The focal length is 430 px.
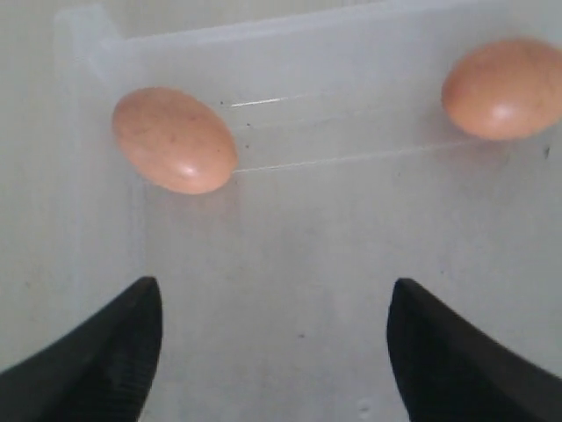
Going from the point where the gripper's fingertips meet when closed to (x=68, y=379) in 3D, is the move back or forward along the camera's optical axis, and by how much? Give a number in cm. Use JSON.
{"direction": "back", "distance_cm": 5.0}

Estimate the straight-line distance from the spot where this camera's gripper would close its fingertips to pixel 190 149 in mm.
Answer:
88

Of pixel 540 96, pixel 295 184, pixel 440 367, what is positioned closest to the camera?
pixel 440 367

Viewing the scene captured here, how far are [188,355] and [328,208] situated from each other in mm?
98

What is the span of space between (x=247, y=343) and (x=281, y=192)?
75 mm

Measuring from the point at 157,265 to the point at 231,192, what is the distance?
0.052 m

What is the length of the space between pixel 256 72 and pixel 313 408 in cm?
17.4

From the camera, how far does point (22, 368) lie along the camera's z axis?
7.4 centimetres

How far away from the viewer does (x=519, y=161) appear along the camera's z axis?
0.226 meters

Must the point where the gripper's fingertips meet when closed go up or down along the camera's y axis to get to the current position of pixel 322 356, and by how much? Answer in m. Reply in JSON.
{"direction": "down", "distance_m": 0.044}

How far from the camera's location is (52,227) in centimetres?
22.1

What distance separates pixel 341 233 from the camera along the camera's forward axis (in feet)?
0.717

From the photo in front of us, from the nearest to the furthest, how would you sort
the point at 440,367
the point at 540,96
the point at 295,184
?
the point at 440,367
the point at 540,96
the point at 295,184

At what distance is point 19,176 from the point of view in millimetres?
229

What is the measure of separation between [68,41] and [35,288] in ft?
0.458

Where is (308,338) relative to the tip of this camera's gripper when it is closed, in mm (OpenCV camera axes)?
(14, 37, 85)

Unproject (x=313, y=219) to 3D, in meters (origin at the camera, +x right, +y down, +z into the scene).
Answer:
(0.018, 0.013, 0.221)

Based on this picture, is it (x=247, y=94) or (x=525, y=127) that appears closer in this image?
(x=525, y=127)

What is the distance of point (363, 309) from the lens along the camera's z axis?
8.22 inches

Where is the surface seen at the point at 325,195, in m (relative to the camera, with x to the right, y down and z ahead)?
(0.024, 0.001, 0.224)

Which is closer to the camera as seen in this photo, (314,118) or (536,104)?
(536,104)

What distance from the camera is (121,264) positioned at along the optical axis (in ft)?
0.708

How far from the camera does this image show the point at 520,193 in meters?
0.221

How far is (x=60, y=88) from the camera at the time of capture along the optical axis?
0.244m

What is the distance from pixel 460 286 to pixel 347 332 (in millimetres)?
60

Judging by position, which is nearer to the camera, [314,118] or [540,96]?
[540,96]

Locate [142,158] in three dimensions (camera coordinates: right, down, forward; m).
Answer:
(-0.058, -0.015, 0.183)
